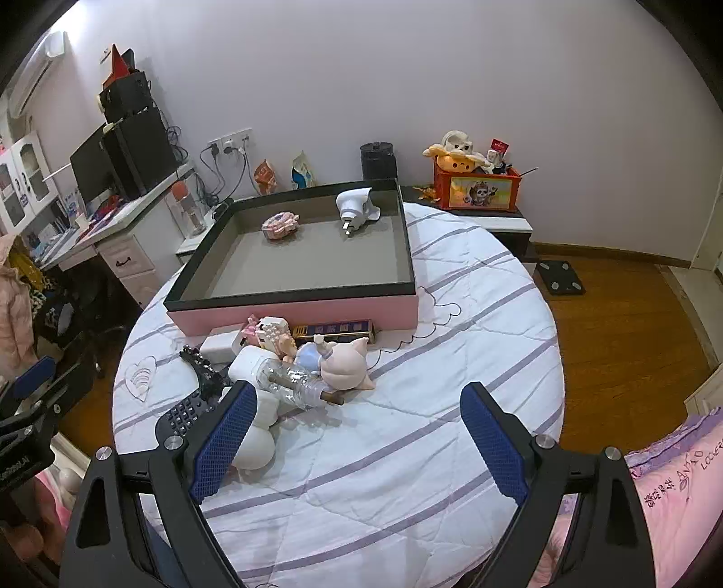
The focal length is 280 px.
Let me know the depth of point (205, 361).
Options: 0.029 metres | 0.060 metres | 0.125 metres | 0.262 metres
0.262 metres
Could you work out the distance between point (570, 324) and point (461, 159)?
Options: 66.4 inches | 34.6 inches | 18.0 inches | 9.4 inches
34.6 inches
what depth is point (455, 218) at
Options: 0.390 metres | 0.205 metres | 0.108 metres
0.390 metres
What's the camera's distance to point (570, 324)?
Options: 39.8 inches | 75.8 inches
39.8 inches
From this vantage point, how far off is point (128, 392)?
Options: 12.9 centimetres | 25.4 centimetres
25.4 centimetres
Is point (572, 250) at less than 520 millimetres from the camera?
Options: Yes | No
No
